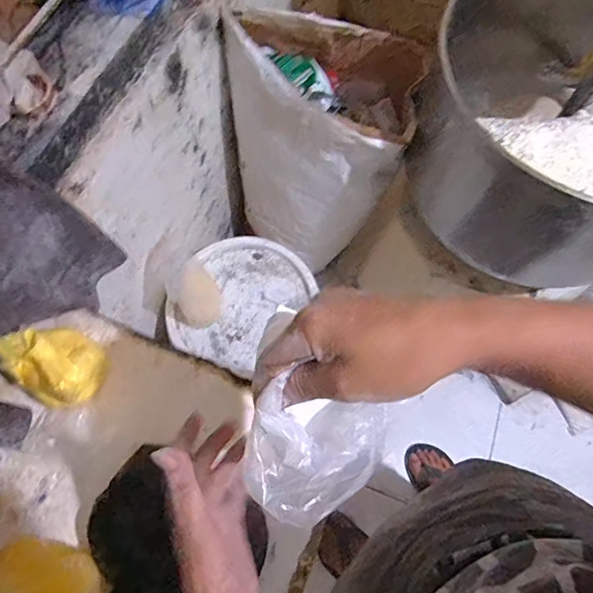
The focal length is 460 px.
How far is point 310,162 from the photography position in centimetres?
81.0

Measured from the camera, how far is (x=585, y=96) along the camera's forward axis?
699 millimetres

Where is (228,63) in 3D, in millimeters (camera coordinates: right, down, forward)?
(-124, -421, 822)

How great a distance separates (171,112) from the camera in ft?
2.354

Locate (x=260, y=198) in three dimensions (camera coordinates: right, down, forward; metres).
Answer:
(-0.081, -0.219, 1.026)

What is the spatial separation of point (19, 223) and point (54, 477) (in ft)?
0.920

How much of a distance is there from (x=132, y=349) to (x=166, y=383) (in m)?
0.057

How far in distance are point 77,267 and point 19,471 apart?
245 millimetres

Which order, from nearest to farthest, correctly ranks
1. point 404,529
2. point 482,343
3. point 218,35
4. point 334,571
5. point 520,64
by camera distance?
point 482,343, point 404,529, point 218,35, point 520,64, point 334,571

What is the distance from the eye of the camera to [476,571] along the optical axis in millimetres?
336

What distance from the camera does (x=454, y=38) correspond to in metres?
0.878

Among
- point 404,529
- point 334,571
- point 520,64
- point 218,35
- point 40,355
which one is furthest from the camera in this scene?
point 334,571

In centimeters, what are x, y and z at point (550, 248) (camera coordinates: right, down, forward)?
(35.5, -6.7, 65.2)

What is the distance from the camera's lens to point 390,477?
3.796 feet

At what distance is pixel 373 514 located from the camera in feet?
3.683

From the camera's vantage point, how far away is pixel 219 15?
0.752m

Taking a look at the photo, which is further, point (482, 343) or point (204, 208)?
point (204, 208)

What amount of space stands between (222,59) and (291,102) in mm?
215

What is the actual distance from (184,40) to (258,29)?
182 millimetres

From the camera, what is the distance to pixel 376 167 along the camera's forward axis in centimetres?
77.0

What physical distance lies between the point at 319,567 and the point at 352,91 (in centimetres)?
102.4

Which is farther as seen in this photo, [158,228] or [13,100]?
[158,228]

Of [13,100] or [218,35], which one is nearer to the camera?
[13,100]
